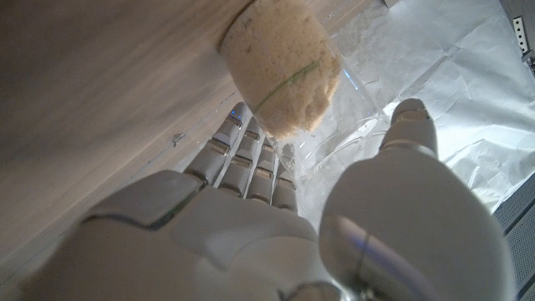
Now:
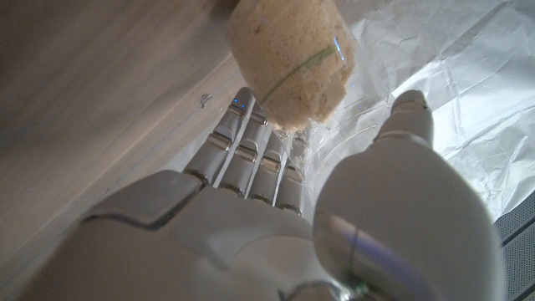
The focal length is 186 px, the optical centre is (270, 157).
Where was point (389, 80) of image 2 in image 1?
[357, 117]
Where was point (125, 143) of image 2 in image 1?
[83, 189]
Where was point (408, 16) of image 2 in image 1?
[370, 63]
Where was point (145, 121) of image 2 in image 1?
[106, 167]
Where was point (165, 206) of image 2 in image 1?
on the gripper
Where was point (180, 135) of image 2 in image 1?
[152, 170]
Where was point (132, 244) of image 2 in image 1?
on the gripper
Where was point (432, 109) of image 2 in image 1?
hidden
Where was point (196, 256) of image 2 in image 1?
on the gripper
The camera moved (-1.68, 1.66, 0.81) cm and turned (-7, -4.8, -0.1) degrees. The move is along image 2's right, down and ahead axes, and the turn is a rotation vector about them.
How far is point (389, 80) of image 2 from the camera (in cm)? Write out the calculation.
Match in image 1: (357, 117)
Lens distortion: small, but non-square pixels can throw off triangulation
Depth by eye ≈ 49.2 cm
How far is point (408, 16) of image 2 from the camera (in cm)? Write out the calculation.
Match in image 1: (370, 63)
Lens distortion: small, but non-square pixels can throw off triangulation
Depth by eye ≈ 46.6 cm
